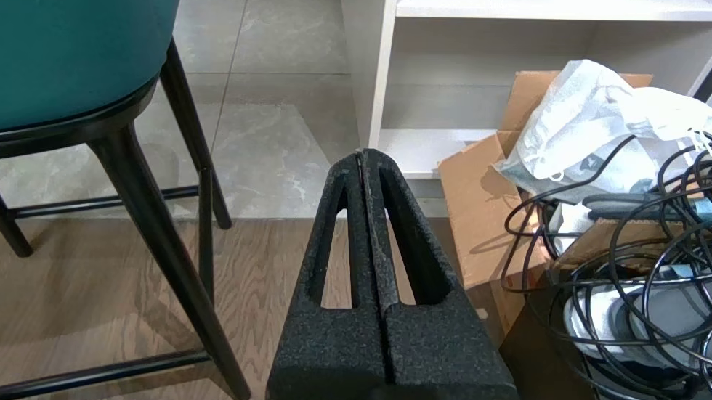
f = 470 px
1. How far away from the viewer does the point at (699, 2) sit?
0.77 m
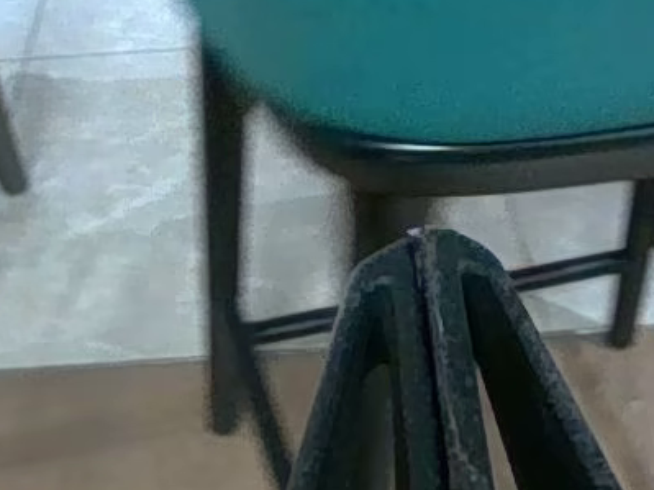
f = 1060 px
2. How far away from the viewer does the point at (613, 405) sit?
0.97 m
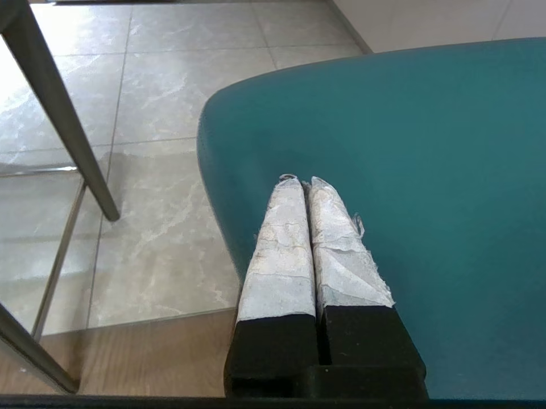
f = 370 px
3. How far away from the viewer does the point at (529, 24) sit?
0.75 m
